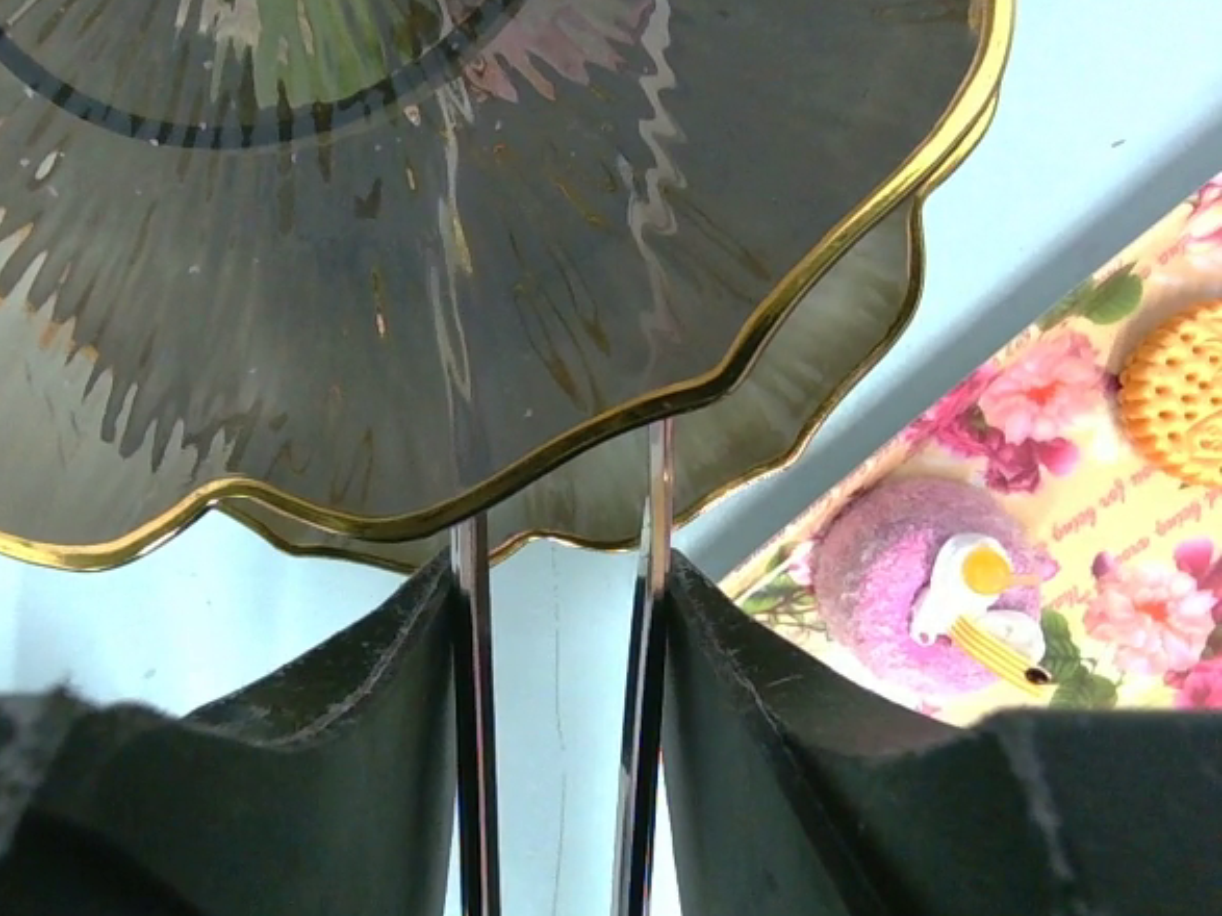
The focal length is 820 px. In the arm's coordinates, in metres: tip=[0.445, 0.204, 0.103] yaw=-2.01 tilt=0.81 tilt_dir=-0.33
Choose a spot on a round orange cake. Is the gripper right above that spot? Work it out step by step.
Round orange cake: pixel (1173, 371)
Where the gripper would land: (585, 521)
Error right in the picture ~ 0.143 m
Error up in the picture ~ 0.035 m
Picture right, in the arm's axes = (cos(yaw), sin(yaw)) = (cos(-2.01), sin(-2.01)) = (-0.425, -0.905)
Picture up, in the arm's axes = (-sin(yaw), cos(yaw)) = (0.905, -0.425)
Move = error right * picture right + error up * picture up = 0.143 * (-0.425, -0.905) + 0.035 * (0.905, -0.425) = (-0.029, -0.144) m
Target = tip + move = (0.445, 0.204) + (-0.029, -0.144) = (0.416, 0.060) m
Length of the move = sqrt((-0.029)**2 + (-0.144)**2) = 0.147 m
Lined up (within 0.02 m)? 0.147 >= 0.02, so no
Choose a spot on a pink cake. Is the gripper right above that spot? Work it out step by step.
Pink cake: pixel (873, 558)
Where the gripper would land: (585, 521)
Error right in the picture ~ 0.070 m
Error up in the picture ~ -0.010 m
Picture right, in the arm's axes = (cos(yaw), sin(yaw)) = (cos(-2.01), sin(-2.01)) = (-0.425, -0.905)
Picture up, in the arm's axes = (-sin(yaw), cos(yaw)) = (0.905, -0.425)
Move = error right * picture right + error up * picture up = 0.070 * (-0.425, -0.905) + (-0.010) * (0.905, -0.425) = (-0.039, -0.059) m
Target = tip + move = (0.445, 0.204) + (-0.039, -0.059) = (0.406, 0.145) m
Length of the move = sqrt((-0.039)**2 + (-0.059)**2) = 0.071 m
Lined up (within 0.02 m)? 0.071 >= 0.02, so no
